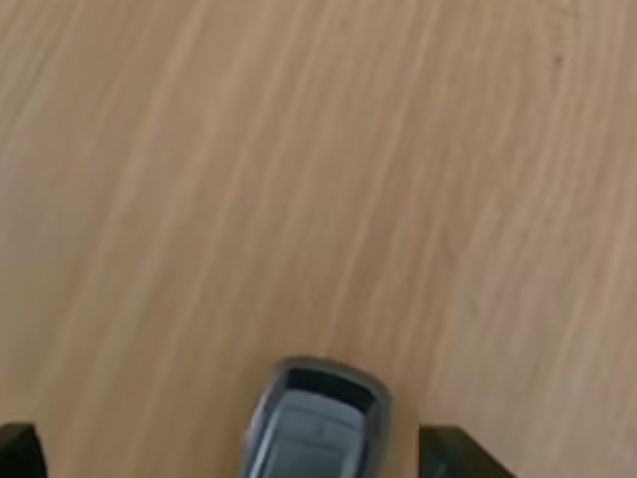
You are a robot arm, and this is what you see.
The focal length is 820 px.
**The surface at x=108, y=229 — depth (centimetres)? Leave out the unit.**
18.2

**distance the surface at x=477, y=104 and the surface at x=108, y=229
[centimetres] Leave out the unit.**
9.0

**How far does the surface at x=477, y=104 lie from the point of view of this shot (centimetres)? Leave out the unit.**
19.4

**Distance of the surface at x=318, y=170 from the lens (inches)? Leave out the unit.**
7.4

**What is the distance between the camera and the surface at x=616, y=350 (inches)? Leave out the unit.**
7.1

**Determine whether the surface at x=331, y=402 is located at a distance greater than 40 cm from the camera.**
nope

